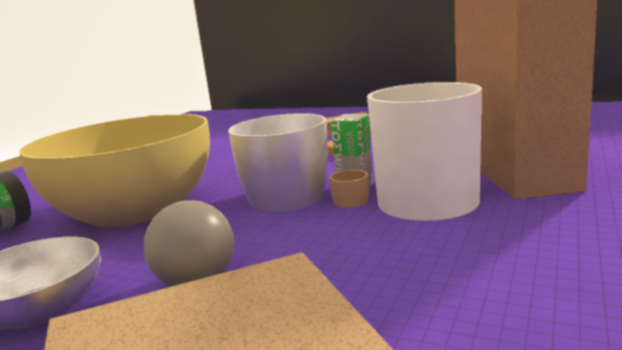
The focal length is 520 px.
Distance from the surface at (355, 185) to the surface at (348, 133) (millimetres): 53 mm
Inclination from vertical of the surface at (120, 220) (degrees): 49°
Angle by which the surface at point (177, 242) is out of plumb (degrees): 27°
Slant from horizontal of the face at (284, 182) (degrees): 82°
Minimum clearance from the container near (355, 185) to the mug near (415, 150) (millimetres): 7 mm
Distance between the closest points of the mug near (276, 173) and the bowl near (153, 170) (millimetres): 22 mm
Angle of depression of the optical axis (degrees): 17°
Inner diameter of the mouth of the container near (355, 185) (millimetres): 29 mm
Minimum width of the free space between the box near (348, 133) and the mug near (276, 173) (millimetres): 4 mm
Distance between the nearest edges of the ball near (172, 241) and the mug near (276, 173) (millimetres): 91 mm
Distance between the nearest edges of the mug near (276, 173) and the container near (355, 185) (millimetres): 7 mm
